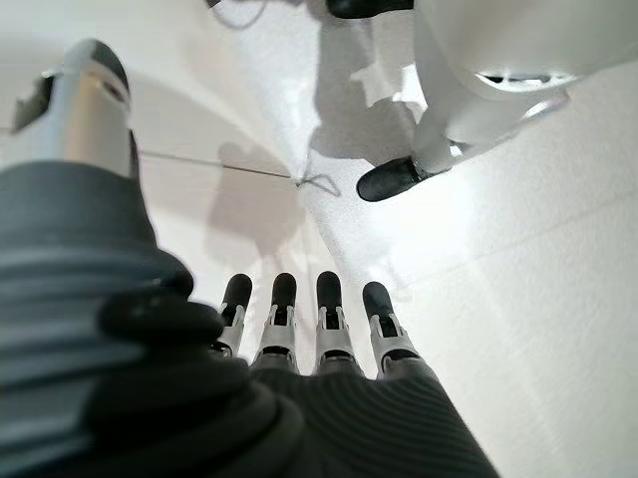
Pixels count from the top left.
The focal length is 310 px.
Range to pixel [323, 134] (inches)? approximately 24.7 in
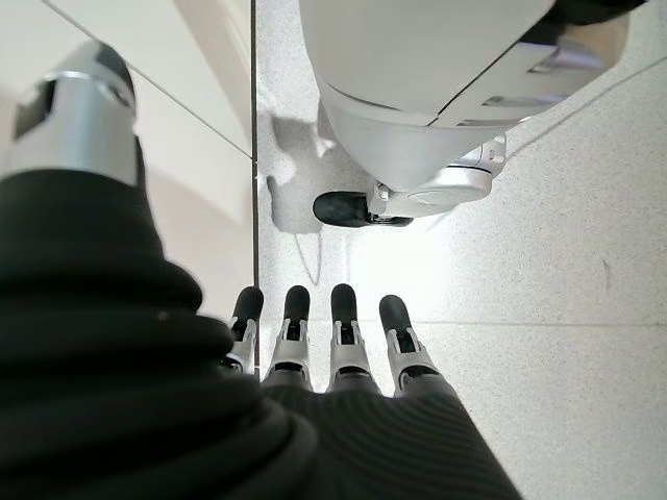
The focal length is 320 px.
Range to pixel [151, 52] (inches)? approximately 12.0 in
